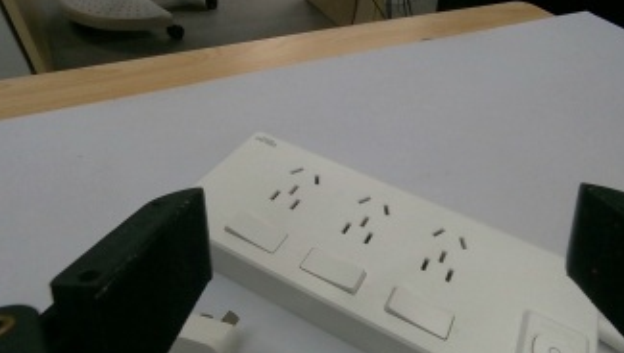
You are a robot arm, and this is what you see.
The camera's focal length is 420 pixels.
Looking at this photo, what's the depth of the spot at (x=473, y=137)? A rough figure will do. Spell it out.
thirty-two centimetres
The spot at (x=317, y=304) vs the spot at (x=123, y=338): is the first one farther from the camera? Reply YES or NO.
YES
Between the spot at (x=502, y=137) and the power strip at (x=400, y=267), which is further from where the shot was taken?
the spot at (x=502, y=137)
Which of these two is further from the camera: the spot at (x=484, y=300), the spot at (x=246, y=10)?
the spot at (x=246, y=10)
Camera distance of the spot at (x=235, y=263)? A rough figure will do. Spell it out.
twenty-one centimetres
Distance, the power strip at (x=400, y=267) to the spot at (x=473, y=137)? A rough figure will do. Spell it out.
seventeen centimetres
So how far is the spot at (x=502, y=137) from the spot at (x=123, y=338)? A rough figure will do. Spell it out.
thirty-two centimetres
